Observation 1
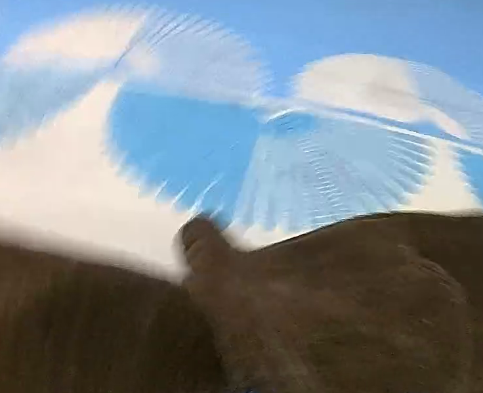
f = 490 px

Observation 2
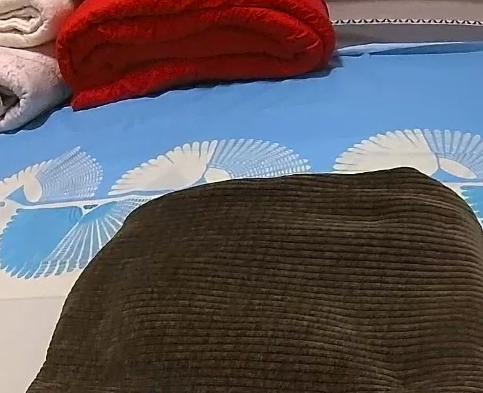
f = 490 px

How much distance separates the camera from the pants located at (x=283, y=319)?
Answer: ~31.9 centimeters
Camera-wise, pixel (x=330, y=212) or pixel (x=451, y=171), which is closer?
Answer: pixel (x=330, y=212)
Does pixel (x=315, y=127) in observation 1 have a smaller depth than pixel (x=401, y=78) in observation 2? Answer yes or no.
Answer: yes
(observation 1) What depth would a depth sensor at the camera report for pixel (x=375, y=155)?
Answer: ~40.7 centimeters
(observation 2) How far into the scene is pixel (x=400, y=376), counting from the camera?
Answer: ~26.6 centimeters
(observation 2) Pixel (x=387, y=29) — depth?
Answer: ~125.4 centimeters
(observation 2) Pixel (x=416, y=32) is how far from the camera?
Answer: ~118.5 centimeters
